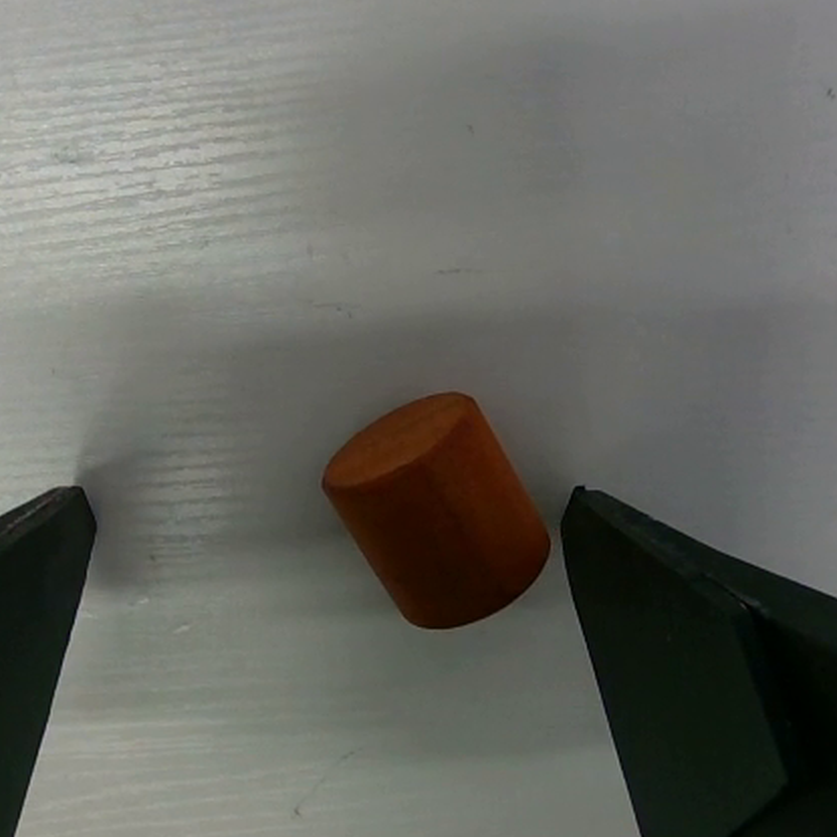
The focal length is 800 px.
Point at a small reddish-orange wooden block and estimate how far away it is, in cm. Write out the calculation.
Location: (424, 489)
Edges: (383, 419), (497, 609)
Size in the image = sqrt((497 - 383)^2 + (609 - 419)^2) = 222 px
True size: about 3.7 cm
Distance = focal length * true size / size in the image = 800 * 3.7 / 222 = 13.3 cm
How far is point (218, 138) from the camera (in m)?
0.133
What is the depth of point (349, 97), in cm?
13.1
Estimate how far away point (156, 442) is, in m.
0.148
